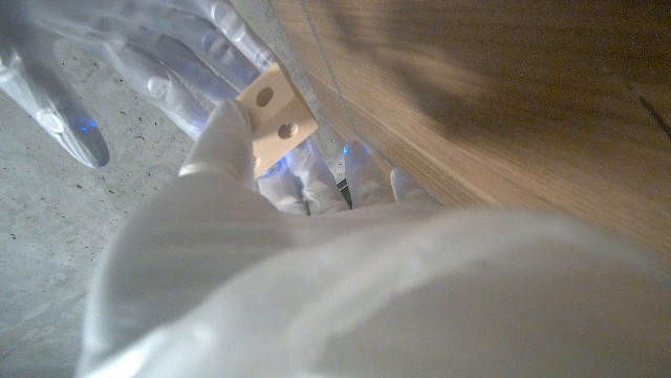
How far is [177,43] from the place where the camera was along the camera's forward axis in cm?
17.5

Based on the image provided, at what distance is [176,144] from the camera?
573 millimetres

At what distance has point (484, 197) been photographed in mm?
215

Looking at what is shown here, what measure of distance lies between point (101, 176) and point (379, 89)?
0.654 m

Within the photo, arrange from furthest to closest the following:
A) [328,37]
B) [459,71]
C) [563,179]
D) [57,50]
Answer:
[57,50]
[328,37]
[459,71]
[563,179]

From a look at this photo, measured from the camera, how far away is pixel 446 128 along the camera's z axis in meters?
0.207

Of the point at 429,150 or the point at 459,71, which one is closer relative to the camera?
the point at 459,71

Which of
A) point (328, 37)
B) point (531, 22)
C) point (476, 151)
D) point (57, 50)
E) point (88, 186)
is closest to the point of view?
point (531, 22)

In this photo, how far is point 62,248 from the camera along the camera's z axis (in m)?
0.593

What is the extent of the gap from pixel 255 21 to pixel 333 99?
0.239m

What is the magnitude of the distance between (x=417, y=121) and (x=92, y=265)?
2.927 ft

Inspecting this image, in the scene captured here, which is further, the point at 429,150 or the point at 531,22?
the point at 429,150

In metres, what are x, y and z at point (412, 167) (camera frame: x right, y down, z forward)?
(0.115, -0.036, 0.327)

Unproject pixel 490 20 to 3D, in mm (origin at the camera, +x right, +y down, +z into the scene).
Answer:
(82, -83, 120)

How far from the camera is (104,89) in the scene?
46.3 centimetres

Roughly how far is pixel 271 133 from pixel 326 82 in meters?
0.378

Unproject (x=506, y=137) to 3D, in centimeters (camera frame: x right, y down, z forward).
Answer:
(11.6, -3.5, 15.4)

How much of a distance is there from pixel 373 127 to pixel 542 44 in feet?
0.889

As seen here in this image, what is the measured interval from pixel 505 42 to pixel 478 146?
0.253 feet

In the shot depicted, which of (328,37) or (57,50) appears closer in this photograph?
(328,37)

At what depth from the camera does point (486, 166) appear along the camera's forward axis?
0.188 metres

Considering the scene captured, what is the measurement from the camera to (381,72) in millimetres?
250

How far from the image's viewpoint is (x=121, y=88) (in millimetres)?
473
